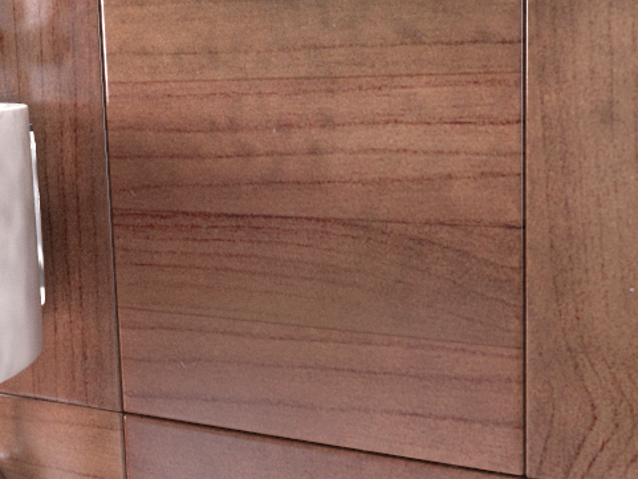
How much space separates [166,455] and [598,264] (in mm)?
359

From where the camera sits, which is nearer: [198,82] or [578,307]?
[578,307]

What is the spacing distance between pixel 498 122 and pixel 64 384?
408 millimetres

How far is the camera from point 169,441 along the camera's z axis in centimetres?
86

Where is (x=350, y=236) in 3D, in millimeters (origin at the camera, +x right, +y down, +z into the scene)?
(20, -2, 754)

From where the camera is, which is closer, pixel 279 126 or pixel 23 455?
pixel 279 126

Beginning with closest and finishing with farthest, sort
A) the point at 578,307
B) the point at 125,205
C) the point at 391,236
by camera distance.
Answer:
the point at 578,307 → the point at 391,236 → the point at 125,205

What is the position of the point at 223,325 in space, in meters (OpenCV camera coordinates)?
(-0.07, 0.06, 0.82)

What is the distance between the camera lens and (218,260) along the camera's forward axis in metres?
0.81

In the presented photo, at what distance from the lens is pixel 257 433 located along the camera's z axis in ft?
2.69

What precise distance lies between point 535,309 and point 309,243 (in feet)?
0.52

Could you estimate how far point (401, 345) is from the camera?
29.4 inches

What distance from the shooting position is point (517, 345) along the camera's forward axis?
0.71 m

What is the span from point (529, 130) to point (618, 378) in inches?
6.0

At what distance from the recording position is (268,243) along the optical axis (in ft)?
2.58

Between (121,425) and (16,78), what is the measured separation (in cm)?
27

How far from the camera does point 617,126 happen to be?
658 millimetres

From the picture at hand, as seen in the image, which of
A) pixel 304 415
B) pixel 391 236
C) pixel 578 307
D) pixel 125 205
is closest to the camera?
pixel 578 307

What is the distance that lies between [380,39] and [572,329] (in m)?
0.21

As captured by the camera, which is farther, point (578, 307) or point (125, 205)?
point (125, 205)

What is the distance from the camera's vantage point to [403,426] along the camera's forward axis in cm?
75

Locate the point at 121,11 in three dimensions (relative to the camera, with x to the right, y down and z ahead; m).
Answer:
(-0.14, -0.16, 0.82)

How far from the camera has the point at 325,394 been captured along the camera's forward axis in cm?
78
